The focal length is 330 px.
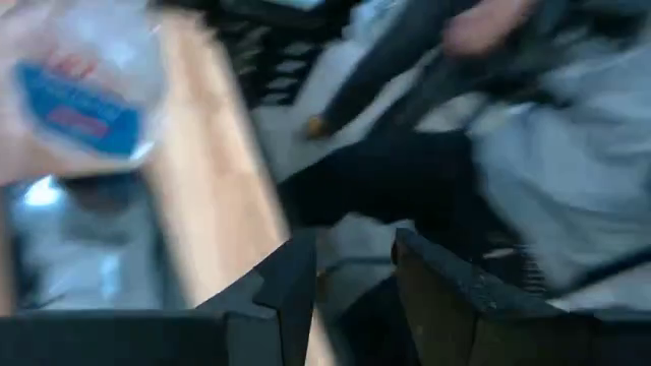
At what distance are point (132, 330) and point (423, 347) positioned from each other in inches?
2.79

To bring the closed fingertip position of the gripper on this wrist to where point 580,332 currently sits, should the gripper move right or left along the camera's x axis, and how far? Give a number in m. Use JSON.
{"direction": "right", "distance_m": 0.020}

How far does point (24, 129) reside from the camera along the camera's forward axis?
295 mm

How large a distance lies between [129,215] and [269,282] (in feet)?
0.93

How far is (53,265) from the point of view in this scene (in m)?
0.25

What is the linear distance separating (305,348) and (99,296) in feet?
0.81

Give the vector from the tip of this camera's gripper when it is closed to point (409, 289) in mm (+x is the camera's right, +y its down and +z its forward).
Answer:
(12, 9, -19)

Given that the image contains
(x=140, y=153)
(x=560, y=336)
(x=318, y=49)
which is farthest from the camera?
(x=318, y=49)

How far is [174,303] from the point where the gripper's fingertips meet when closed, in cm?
23.2

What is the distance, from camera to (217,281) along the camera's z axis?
302 millimetres

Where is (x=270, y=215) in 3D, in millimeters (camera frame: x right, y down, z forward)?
(-65, 32, 366)

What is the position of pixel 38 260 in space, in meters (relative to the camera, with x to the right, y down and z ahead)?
(-0.222, 0.057, 0.249)

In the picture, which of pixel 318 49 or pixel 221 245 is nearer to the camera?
pixel 221 245

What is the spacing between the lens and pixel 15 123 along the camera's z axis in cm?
29.4

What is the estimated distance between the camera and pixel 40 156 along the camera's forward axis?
0.949 ft

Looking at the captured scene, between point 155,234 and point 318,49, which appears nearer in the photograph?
point 155,234

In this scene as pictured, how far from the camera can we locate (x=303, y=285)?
0.256 feet

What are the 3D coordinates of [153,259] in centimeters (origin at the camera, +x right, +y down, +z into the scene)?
(-15.4, 6.4, 28.7)

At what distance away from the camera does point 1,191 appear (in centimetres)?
26.2

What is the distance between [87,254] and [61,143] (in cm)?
11.4

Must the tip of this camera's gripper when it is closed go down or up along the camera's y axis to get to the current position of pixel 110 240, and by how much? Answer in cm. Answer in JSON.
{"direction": "down", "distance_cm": 2.7}

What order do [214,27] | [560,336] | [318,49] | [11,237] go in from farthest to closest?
1. [318,49]
2. [214,27]
3. [11,237]
4. [560,336]

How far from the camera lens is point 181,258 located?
0.30m

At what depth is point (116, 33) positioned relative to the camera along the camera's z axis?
402mm

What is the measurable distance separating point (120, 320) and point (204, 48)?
49.9 cm

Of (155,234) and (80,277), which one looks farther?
(155,234)

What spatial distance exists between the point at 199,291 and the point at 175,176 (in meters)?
0.12
